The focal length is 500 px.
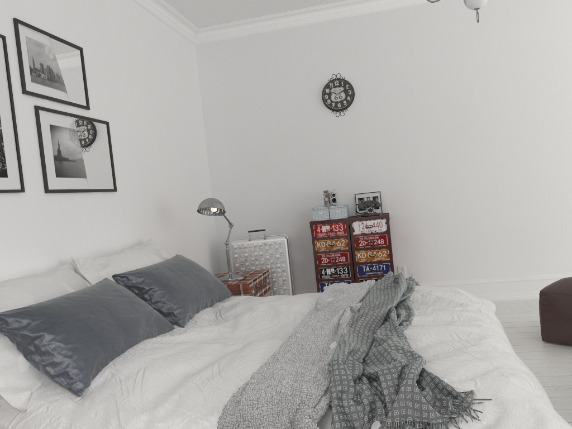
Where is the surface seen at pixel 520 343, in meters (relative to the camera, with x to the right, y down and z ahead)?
(1.65, 0.90, 3.48)

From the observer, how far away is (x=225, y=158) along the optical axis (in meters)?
5.23

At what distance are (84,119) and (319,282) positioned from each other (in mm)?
2629

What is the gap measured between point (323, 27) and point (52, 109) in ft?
9.76

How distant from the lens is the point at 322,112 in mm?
4991

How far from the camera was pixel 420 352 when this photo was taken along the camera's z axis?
203 cm

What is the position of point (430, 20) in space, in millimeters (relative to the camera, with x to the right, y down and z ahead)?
(1379, -1848, 4730)

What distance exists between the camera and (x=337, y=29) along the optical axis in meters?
4.92

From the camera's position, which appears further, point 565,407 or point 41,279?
point 565,407

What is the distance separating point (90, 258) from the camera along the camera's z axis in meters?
2.89

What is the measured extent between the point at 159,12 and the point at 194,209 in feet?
5.93

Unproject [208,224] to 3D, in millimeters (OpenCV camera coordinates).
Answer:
(-799, 101, 5117)

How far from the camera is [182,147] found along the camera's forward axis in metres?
4.67

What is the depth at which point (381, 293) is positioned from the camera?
2958mm

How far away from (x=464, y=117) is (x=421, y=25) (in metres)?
0.97

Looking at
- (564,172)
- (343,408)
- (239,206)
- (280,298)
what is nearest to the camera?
(343,408)

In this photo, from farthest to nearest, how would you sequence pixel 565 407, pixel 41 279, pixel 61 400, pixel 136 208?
pixel 136 208
pixel 565 407
pixel 41 279
pixel 61 400

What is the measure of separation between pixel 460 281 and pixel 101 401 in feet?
12.5

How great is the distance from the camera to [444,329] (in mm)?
2202

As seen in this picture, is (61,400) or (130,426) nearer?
(130,426)

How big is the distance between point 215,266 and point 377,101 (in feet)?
7.70

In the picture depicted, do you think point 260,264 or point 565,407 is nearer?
point 565,407

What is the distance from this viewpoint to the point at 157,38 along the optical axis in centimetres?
435
